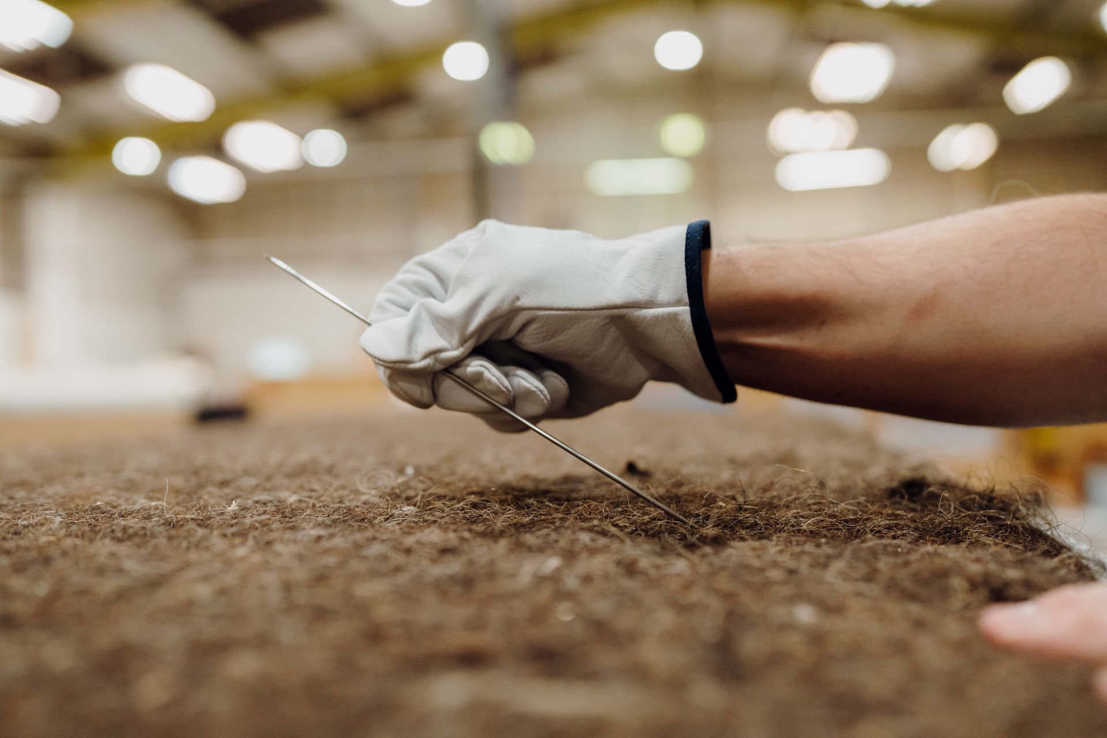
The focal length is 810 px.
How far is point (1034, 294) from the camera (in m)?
0.410
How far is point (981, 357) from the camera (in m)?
0.416
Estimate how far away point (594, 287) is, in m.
0.418
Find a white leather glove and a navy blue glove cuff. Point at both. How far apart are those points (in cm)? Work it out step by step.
White leather glove: at (547, 320), depth ≈ 41.8 cm
Navy blue glove cuff: at (700, 311), depth ≈ 41.4 cm
Difference in the image plane ≈ 7.8 cm
Depth difference = 41.8 - 41.4 = 0.4 cm
Total distance = √(difference in the image plane² + depth difference²) = √(7.8² + 0.4²) = 7.8 cm
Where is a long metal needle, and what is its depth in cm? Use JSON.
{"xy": [501, 407], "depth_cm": 40.7}
